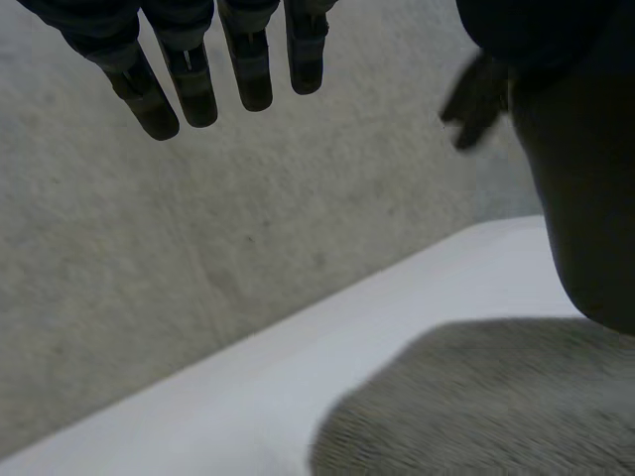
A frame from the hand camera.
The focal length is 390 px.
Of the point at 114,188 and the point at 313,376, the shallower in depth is the point at 313,376.
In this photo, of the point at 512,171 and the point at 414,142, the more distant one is the point at 512,171.
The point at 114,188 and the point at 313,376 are 39.1 cm apart.
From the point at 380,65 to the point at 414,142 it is 17.8 cm.
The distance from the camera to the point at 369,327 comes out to 52.6 cm.
